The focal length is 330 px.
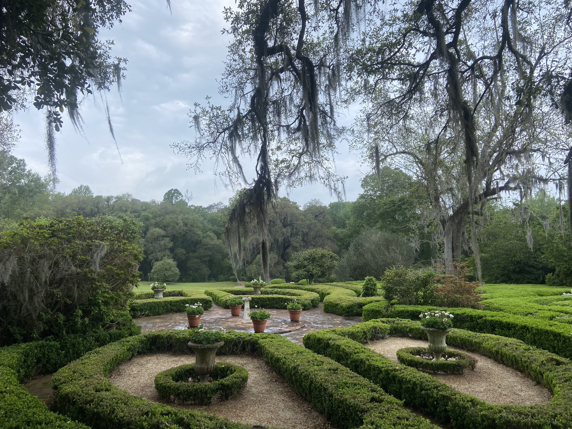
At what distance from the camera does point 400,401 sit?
3812 millimetres

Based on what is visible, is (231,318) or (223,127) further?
(231,318)

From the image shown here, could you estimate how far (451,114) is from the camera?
5.78 metres

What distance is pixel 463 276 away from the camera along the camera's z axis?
11.5m

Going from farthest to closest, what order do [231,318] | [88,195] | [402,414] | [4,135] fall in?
[88,195]
[231,318]
[4,135]
[402,414]

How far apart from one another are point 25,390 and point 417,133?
14733mm

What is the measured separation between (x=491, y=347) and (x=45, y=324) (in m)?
8.26

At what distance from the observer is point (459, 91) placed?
16.2 feet

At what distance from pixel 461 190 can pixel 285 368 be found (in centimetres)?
1099

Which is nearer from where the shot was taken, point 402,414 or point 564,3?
point 402,414

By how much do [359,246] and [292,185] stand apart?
54.1 feet

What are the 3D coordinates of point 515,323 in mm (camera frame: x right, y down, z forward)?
(4766, 2260, 6938)

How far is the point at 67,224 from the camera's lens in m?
7.08

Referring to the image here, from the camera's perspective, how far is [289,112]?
581 cm

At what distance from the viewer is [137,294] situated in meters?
13.7

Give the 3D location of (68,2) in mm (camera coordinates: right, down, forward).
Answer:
(-2188, -2125, 3361)

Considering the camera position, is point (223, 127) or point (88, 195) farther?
point (88, 195)

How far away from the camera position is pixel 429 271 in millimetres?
9758

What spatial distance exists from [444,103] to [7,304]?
8.47m

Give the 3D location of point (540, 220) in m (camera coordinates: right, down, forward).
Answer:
(10.72, 0.24, 14.09)

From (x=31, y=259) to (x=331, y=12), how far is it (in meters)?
6.48

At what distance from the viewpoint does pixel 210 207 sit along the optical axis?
50844mm

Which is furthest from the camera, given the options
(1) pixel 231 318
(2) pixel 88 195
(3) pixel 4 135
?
(2) pixel 88 195
